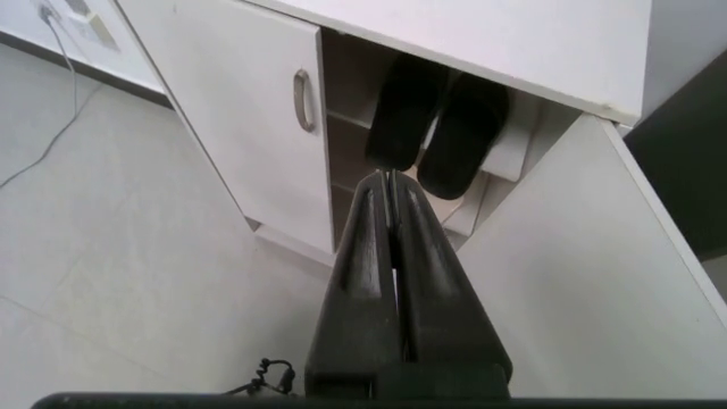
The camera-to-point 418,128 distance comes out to 548 mm.
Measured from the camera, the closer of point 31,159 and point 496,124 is point 496,124.
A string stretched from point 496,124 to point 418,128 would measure 111 mm.
